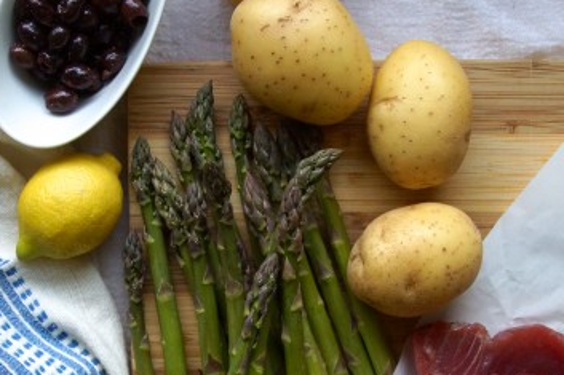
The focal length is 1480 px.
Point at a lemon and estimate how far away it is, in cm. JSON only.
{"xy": [69, 206], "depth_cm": 73.1}
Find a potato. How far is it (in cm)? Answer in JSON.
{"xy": [419, 115], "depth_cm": 72.0}
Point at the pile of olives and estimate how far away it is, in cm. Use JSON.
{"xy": [83, 13], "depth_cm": 73.0}
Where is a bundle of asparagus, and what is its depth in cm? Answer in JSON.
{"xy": [254, 355], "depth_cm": 74.0}
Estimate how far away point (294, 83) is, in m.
0.721
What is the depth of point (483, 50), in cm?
78.9
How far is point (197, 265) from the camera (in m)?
0.758
